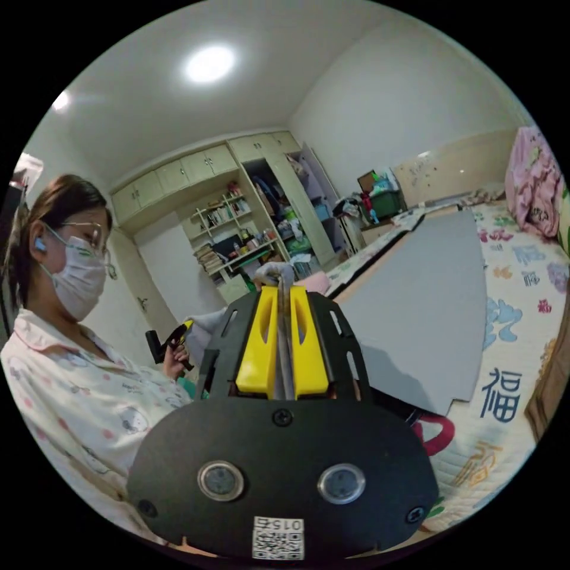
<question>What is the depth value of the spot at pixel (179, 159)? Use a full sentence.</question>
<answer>The spot at pixel (179, 159) appears at a camera distance of 203.3 cm.</answer>
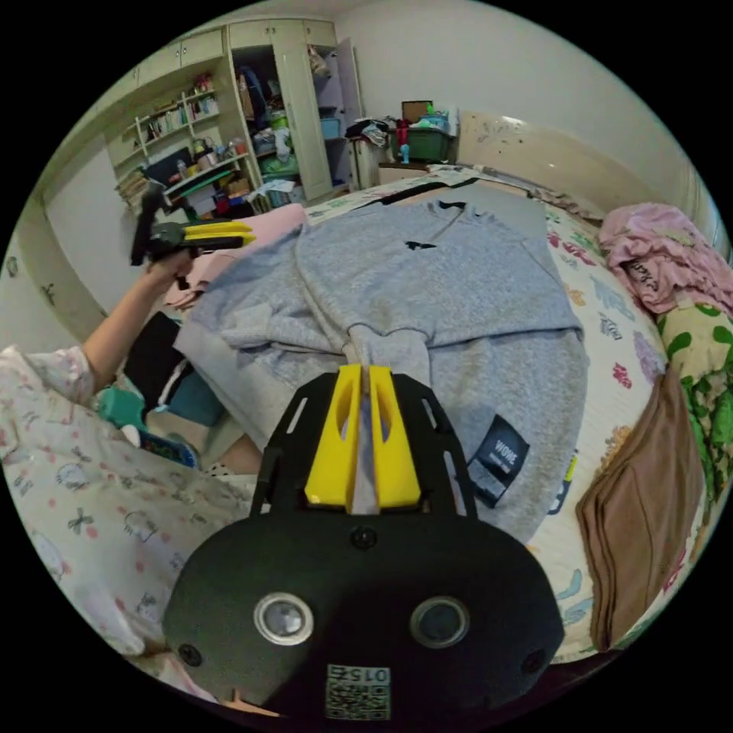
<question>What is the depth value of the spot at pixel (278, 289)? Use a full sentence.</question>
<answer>The spot at pixel (278, 289) appears at a camera distance of 33.9 cm.</answer>
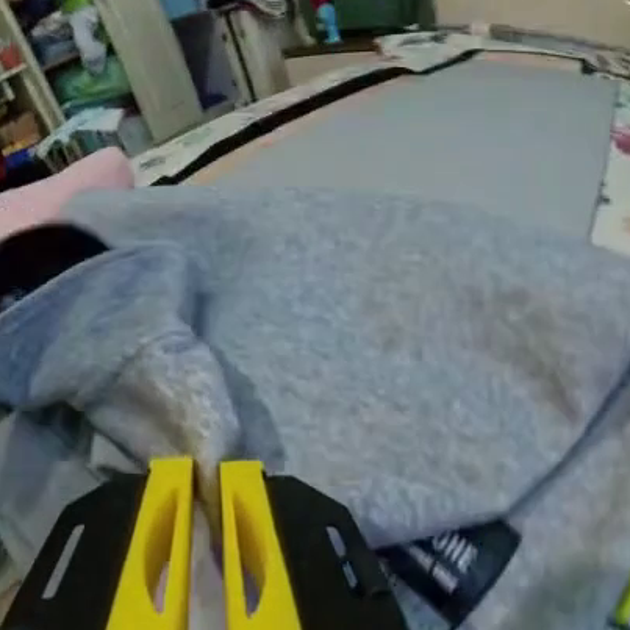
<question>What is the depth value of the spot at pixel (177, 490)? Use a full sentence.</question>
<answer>The spot at pixel (177, 490) appears at a camera distance of 9.7 cm.</answer>
